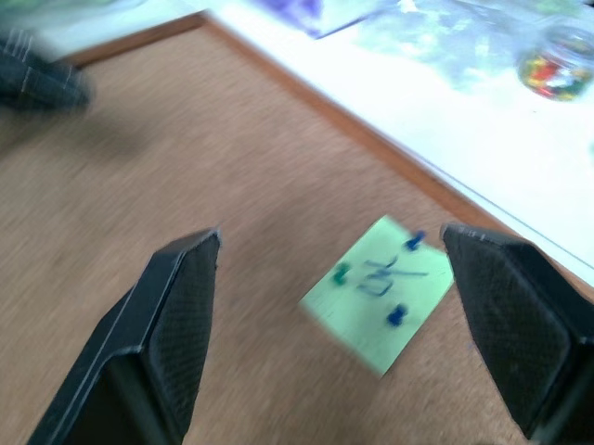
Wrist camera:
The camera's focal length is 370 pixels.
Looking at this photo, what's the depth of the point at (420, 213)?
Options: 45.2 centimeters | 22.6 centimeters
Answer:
22.6 centimeters
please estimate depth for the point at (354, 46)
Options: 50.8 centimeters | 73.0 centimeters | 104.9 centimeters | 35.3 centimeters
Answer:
35.3 centimeters
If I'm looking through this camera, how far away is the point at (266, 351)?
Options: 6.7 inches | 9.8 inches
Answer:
6.7 inches
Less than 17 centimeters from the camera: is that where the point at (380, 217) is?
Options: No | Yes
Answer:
No
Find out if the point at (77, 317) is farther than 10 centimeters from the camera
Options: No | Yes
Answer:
Yes
